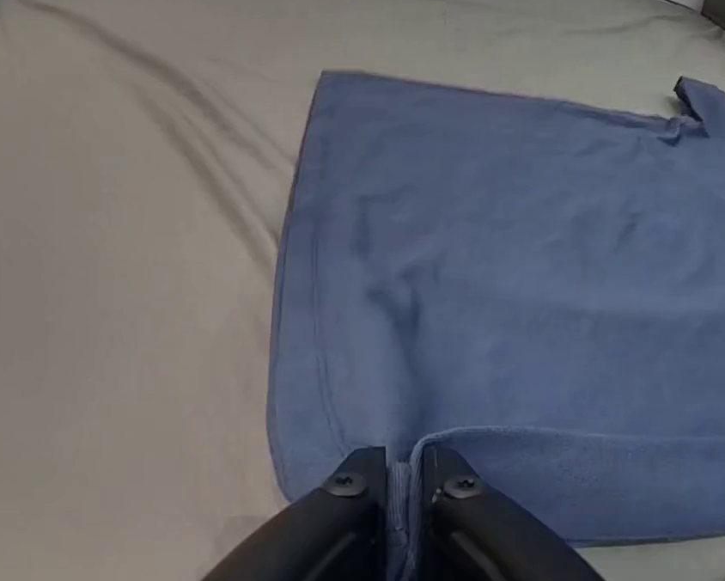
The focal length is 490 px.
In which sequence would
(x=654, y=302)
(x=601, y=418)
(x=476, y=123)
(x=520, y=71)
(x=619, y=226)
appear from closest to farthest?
(x=601, y=418)
(x=654, y=302)
(x=619, y=226)
(x=476, y=123)
(x=520, y=71)

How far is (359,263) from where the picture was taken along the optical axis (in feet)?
1.028

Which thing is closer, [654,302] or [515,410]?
[515,410]

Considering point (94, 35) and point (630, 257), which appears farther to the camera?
point (94, 35)

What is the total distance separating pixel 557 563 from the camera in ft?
0.216

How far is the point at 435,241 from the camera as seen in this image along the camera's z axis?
1.095 feet

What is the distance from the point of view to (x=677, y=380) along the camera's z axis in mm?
264

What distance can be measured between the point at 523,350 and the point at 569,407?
44 mm

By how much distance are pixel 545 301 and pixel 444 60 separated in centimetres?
38.2

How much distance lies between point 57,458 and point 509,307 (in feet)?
0.905

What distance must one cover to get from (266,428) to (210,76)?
0.399 meters

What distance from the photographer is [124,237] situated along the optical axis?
31.9 cm

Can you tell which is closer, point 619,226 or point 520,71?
point 619,226

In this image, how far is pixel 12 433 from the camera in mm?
222

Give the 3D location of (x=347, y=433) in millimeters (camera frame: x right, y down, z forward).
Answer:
(-8, 70, 234)

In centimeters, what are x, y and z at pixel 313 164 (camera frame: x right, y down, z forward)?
(-4.0, -10.0, 38.1)

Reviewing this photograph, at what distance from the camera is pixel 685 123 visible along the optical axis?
48.9 centimetres

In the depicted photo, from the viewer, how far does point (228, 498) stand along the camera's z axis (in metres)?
0.217

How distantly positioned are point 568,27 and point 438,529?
34.28 inches

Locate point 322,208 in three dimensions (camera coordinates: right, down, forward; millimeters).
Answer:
(-29, -58, 347)

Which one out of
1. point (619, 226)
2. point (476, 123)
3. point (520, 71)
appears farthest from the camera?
point (520, 71)

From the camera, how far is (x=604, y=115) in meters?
0.492

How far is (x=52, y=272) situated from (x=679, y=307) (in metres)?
0.438
